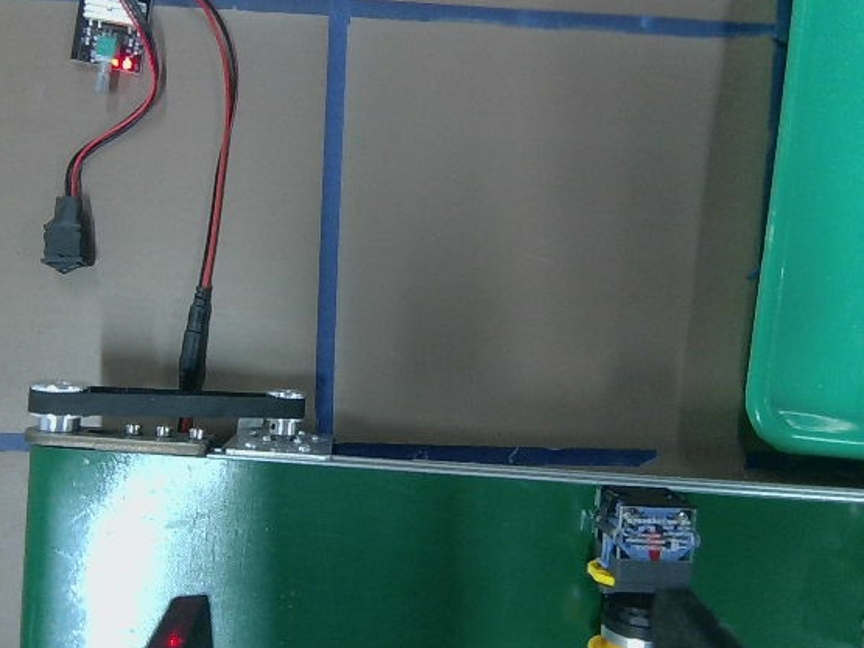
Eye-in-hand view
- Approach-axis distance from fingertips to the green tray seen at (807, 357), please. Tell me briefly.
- Approximately 247 millimetres.
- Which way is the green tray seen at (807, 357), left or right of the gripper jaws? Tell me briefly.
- Right!
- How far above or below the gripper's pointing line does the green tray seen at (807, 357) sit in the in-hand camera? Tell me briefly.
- You need 25 millimetres up.
